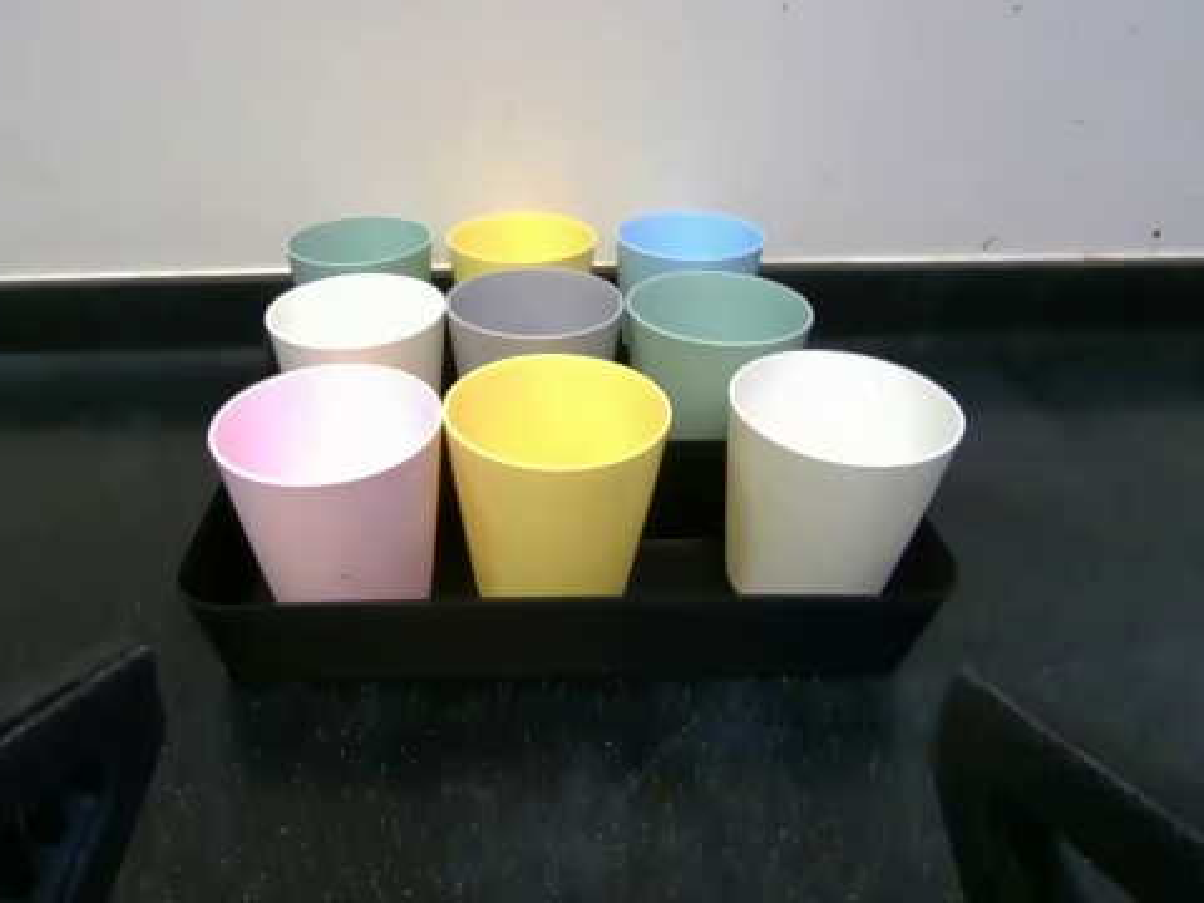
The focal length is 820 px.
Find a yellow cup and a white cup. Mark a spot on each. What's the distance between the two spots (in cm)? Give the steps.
Yellow cup: at (560, 470), depth ≈ 24.4 cm
White cup: at (841, 470), depth ≈ 24.4 cm
Offset in the image plane ≈ 8.4 cm
Depth offset = 24.4 − 24.4 = 0.0 cm
Distance = √(offset in the image plane² + depth offset²) = √(8.4² + 0.0²) = 8.4 cm
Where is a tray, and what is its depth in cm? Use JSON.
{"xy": [573, 625], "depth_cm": 27.5}
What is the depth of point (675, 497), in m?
0.336
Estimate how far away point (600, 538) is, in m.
0.267
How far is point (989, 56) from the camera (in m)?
0.425
